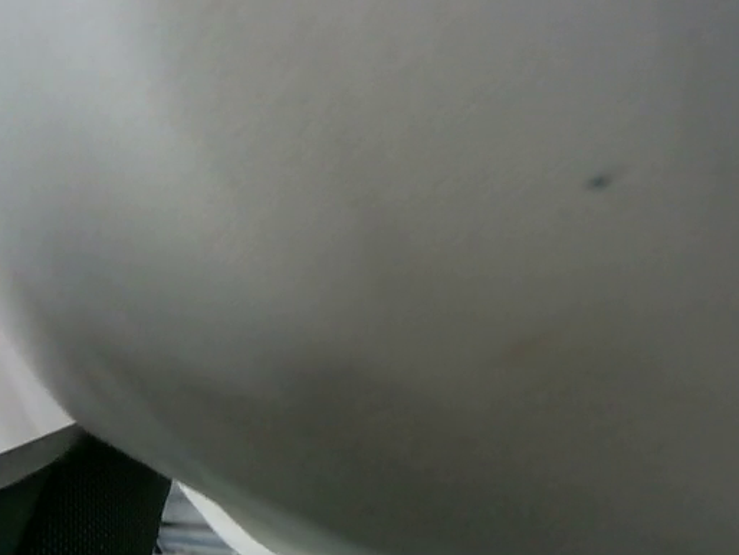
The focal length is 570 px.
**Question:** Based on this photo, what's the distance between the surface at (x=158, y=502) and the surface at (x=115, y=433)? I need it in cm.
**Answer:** About 2.7 cm.

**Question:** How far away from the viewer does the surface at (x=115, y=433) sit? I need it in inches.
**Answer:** About 4.0 in.

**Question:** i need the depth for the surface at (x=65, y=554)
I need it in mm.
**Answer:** About 80 mm.

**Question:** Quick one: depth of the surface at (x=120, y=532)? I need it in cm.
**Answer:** About 9.9 cm.

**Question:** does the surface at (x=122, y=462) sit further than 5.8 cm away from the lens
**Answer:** Yes.

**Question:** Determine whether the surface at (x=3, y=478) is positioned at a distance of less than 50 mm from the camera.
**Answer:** No.

